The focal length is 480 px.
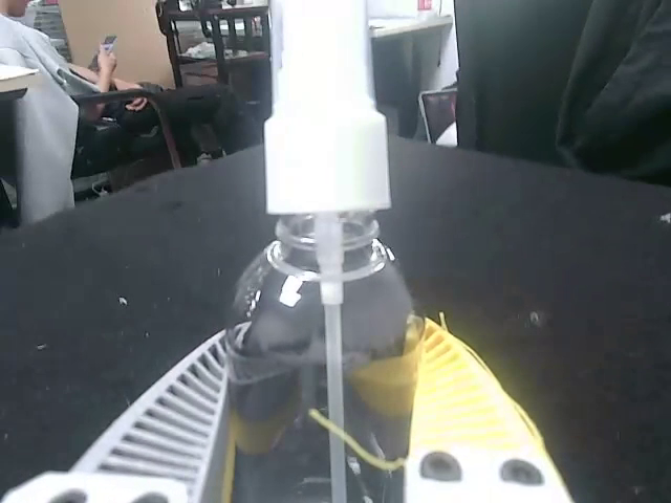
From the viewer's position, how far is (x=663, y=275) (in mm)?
240

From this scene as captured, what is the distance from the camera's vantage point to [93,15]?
1.824m

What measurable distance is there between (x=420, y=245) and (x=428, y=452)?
21.2 centimetres

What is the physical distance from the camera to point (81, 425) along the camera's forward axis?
0.189 meters

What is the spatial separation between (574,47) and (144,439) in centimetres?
56.0

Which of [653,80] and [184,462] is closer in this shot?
[184,462]

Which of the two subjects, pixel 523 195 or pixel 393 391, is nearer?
pixel 393 391

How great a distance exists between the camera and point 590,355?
7.76 inches

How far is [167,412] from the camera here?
90 mm

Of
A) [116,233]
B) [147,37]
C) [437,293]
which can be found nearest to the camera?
[437,293]

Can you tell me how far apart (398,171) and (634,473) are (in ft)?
0.928

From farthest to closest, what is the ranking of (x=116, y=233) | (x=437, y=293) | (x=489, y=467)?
(x=116, y=233) > (x=437, y=293) > (x=489, y=467)

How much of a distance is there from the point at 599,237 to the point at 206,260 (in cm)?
23.5

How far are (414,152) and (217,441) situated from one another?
382 millimetres

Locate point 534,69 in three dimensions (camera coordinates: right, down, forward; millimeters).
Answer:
(240, -199, 546)

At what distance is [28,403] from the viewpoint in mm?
198

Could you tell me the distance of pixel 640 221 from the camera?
0.294m

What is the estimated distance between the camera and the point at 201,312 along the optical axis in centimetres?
25.2

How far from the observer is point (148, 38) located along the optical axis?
6.339 feet

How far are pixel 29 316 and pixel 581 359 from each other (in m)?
0.266

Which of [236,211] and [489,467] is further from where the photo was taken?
[236,211]

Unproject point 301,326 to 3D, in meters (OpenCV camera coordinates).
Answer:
(-0.004, 0.015, 0.089)

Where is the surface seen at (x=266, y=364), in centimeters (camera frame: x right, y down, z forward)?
(-1.1, 2.3, 9.2)
